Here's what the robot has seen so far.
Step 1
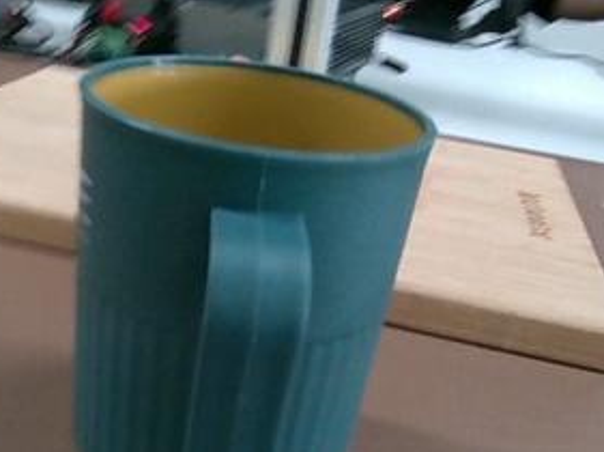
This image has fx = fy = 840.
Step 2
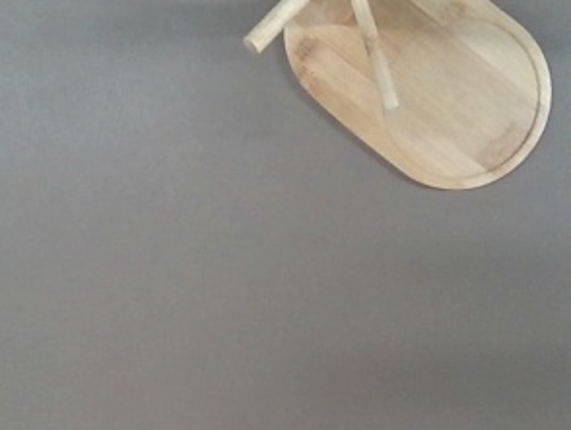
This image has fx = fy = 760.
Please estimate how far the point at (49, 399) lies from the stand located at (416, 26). Roughly 424 mm.
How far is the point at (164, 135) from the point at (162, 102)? Roughly 26 mm.
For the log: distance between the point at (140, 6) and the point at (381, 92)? Roughly 235 mm.
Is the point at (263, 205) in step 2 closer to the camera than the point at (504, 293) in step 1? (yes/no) No.
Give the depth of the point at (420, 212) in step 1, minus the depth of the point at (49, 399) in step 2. -226 mm.
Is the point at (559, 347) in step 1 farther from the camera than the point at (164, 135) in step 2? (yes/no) No.
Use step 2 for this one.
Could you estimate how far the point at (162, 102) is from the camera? Roughly 606 mm.
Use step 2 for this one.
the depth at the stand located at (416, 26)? Roughly 599 mm.
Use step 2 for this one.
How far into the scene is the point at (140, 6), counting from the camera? Roughly 602 mm.
